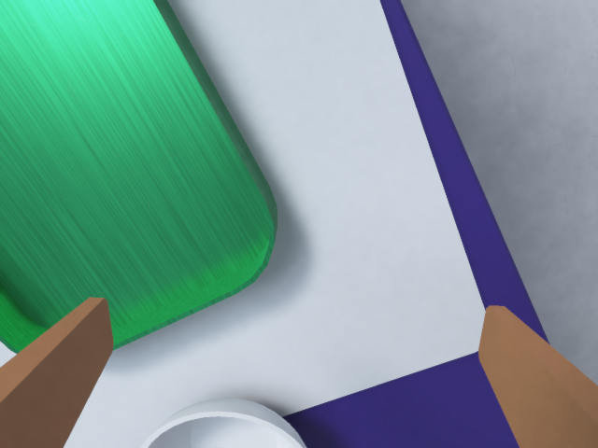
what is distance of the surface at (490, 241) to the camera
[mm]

232 millimetres

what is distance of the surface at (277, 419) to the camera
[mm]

235 millimetres

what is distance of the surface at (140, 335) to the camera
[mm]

223 millimetres

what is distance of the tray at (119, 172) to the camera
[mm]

218 millimetres

